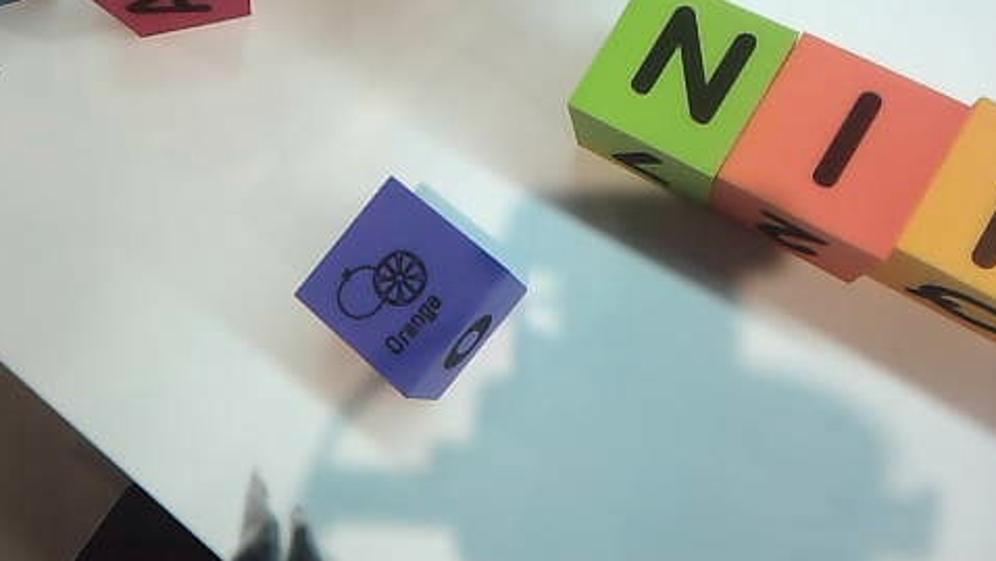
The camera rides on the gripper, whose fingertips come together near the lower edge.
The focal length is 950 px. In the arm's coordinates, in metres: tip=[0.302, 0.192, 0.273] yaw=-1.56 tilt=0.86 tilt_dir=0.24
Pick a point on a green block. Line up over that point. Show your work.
Green block: pixel (671, 92)
Where the gripper would land: (537, 484)
Gap right in the image ≈ 0.051 m
Gap up in the image ≈ 0.120 m
Image right, in the arm's axes = (cos(yaw), sin(yaw)) = (cos(-1.56), sin(-1.56)) = (0.011, -1.000)
Image up, in the arm's axes = (-sin(yaw), cos(yaw)) = (1.000, 0.011)
Move = gap right × image right + gap up × image up = 0.051 × (0.011, -1.000) + 0.120 × (1.000, 0.011) = (0.121, -0.050) m
Goal = tip + move = (0.302, 0.192) + (0.121, -0.050) = (0.423, 0.142) m
Distance to move = √(0.121² + (-0.050)²) = 0.131 m
Lined up to begin with (within 0.02 m)? 0.131 ≥ 0.02, so no
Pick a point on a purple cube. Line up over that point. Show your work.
Purple cube: pixel (403, 286)
Where the gripper would land: (537, 484)
Gap right in the image ≈ -0.036 m
Gap up in the image ≈ 0.062 m
Image right, in the arm's axes = (cos(yaw), sin(yaw)) = (cos(-1.56), sin(-1.56)) = (0.011, -1.000)
Image up, in the arm's axes = (-sin(yaw), cos(yaw)) = (1.000, 0.011)
Move = gap right × image right + gap up × image up = -0.036 × (0.011, -1.000) + 0.062 × (1.000, 0.011) = (0.062, 0.037) m
Goal = tip + move = (0.302, 0.192) + (0.062, 0.037) = (0.364, 0.229) m
Distance to move = √(0.062² + 0.037²) = 0.072 m
Lined up to begin with (within 0.02 m)? 0.072 ≥ 0.02, so no
